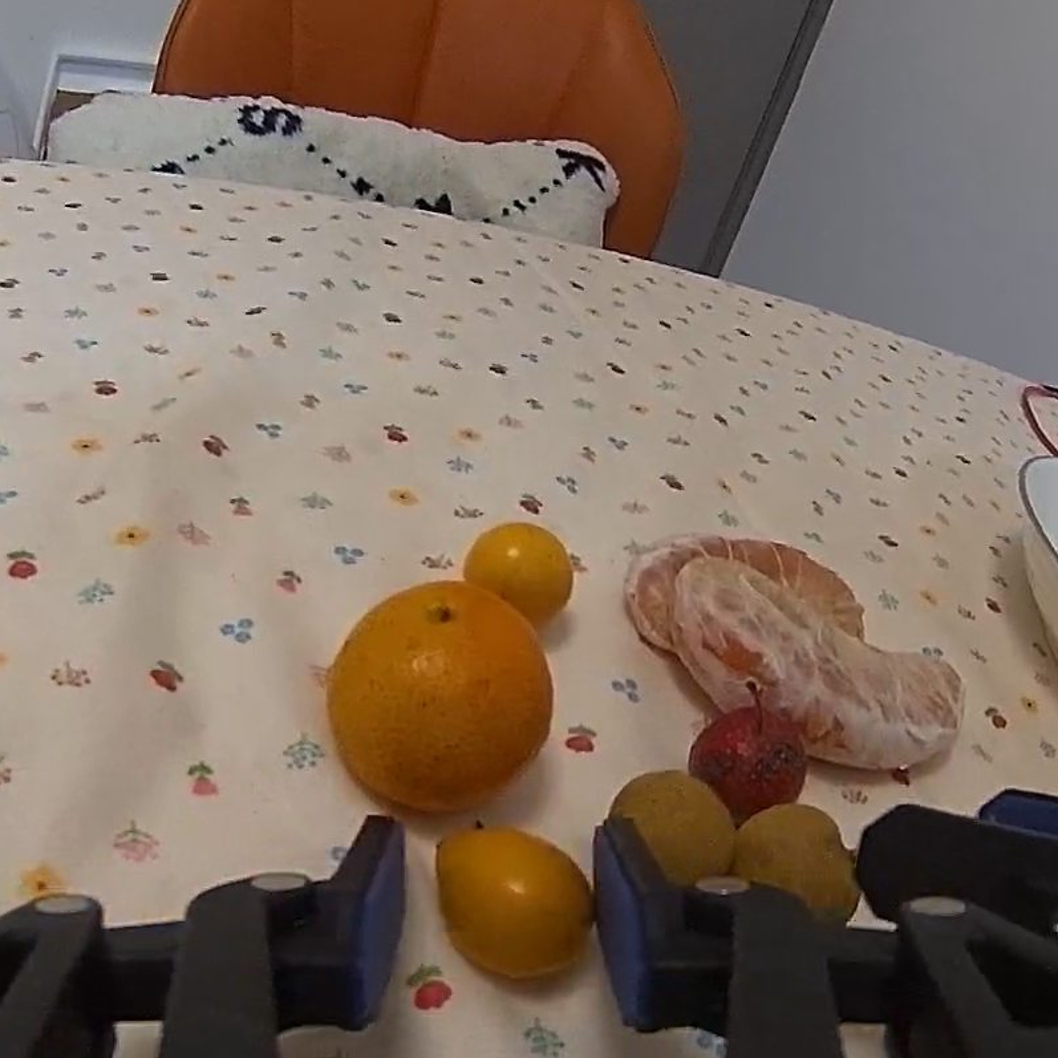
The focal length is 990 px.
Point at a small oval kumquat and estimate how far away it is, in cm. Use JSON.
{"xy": [514, 900], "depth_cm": 15.1}
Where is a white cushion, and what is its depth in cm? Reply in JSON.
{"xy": [332, 154], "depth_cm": 68.6}
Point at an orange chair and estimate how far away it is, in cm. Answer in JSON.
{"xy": [425, 28], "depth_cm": 78.6}
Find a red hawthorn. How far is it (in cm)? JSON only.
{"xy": [746, 761], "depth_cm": 19.6}
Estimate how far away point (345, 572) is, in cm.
23.0
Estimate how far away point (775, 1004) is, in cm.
7.8
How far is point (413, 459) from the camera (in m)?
0.28
